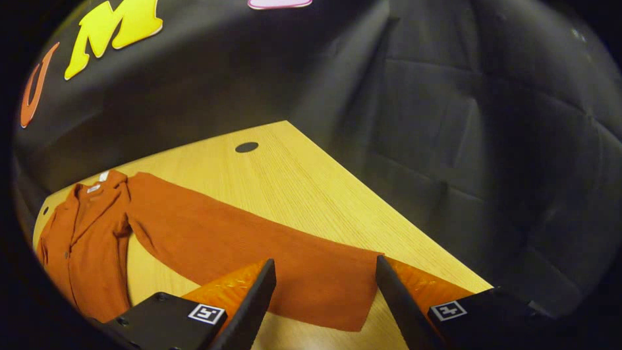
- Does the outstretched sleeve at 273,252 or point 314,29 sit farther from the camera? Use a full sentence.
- Out of the outstretched sleeve at 273,252 and point 314,29, the one further from the camera is point 314,29.
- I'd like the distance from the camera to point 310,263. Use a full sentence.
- The depth of point 310,263 is 0.176 m.
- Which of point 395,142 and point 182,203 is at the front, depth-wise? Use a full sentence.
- Of point 395,142 and point 182,203, nearest the camera position is point 182,203.
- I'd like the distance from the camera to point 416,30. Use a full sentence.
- From the lens, point 416,30 is about 0.442 m away.
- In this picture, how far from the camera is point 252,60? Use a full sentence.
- Seen from the camera, point 252,60 lies at a depth of 0.464 m.
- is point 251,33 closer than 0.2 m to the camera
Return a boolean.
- false
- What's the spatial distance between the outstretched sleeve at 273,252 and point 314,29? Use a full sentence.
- Measured point to point, the outstretched sleeve at 273,252 and point 314,29 are 0.618 m apart.
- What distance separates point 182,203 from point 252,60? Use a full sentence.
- Point 182,203 and point 252,60 are 0.433 m apart.
